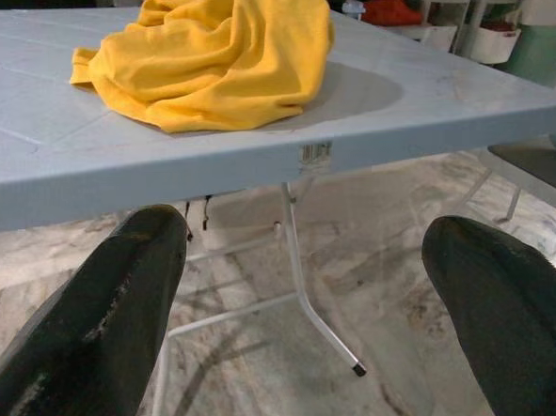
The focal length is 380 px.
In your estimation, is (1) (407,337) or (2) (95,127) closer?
(2) (95,127)

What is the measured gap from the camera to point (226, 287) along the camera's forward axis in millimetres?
1197

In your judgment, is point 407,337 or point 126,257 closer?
point 126,257

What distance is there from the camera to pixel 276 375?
973 mm

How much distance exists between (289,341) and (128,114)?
2.776ft

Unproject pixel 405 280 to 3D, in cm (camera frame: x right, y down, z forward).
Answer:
(41.3, 23.4, 123.0)

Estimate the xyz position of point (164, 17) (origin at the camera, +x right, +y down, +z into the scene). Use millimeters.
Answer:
(-124, -208, 419)

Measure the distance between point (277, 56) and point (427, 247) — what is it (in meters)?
0.295

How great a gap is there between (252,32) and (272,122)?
0.089 meters

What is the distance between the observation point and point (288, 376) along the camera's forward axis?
970 millimetres

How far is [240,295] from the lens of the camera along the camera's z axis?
117.5cm

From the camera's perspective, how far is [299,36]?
370 millimetres

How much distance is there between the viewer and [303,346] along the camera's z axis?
1032mm

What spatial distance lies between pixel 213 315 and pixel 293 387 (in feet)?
1.027

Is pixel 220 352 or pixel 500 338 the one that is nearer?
pixel 500 338

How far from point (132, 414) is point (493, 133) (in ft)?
1.559

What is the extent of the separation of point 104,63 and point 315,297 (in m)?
0.938

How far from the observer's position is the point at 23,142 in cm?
34.3

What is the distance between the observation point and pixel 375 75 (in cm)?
51.1

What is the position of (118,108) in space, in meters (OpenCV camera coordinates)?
(-0.148, -0.092, 0.358)

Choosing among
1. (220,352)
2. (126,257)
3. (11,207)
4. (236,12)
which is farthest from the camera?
(220,352)

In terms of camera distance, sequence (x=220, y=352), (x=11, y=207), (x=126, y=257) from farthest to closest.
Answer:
(x=220, y=352), (x=11, y=207), (x=126, y=257)

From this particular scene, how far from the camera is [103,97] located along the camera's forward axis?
36.9cm
